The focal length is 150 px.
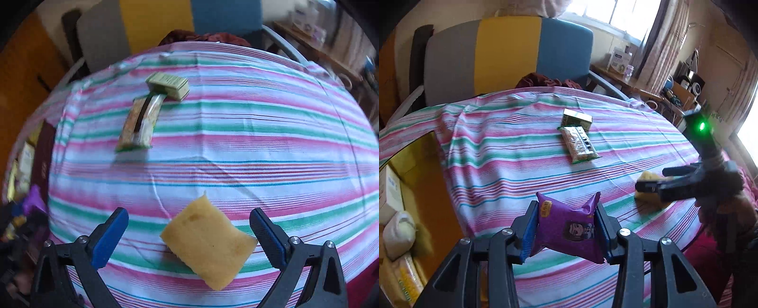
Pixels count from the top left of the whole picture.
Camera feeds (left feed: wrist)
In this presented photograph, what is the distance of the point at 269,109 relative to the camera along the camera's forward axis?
0.200 m

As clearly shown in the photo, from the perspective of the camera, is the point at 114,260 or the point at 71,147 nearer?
the point at 114,260

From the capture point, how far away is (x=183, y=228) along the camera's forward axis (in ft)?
0.372

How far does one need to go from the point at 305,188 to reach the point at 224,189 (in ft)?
0.383

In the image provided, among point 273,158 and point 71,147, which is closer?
point 273,158

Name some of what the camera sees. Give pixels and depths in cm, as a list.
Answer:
- sponge [208, 244]: 10.3 cm

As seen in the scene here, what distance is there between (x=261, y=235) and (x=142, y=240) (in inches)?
5.06

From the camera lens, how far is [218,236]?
10.6cm

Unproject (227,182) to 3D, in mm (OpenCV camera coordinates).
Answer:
(47, 19, 166)

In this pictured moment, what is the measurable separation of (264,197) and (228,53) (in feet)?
1.045

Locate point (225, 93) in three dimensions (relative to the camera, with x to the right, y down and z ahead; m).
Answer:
(0.062, -0.122, 0.220)

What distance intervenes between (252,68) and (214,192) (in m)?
0.279

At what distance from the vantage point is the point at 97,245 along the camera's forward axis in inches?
2.39

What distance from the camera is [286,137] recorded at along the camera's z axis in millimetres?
179

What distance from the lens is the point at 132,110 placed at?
197 millimetres

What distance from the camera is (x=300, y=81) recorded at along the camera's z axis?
0.224 metres

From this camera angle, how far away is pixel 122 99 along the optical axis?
24.4cm
